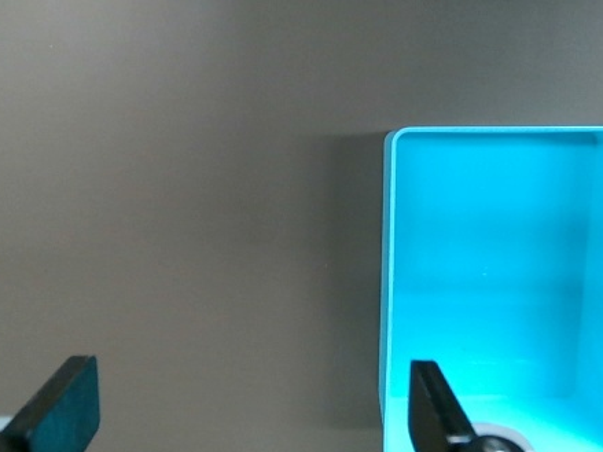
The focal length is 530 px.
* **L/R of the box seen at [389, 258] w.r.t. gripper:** right
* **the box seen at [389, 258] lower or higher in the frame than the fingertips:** higher
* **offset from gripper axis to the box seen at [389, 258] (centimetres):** right 10.3 / down 5.4
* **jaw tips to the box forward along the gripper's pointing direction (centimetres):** 32.7
